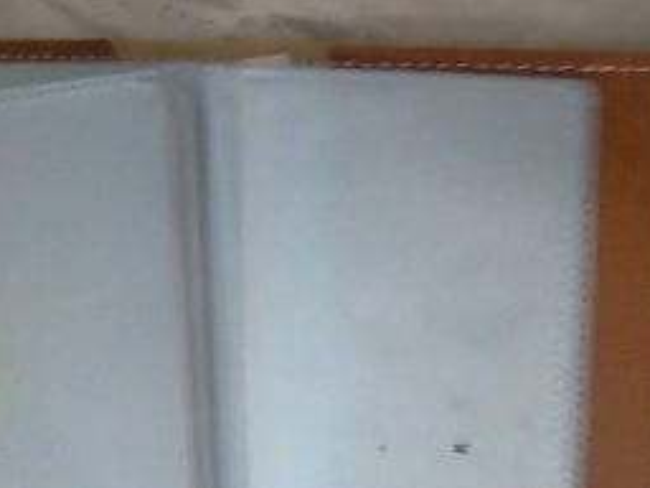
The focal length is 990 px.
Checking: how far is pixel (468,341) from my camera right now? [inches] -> 5.9
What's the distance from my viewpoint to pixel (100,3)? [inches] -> 6.9
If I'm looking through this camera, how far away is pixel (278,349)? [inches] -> 6.4
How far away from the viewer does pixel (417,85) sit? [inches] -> 5.7
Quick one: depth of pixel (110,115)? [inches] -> 6.6
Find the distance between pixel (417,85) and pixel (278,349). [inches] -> 1.9
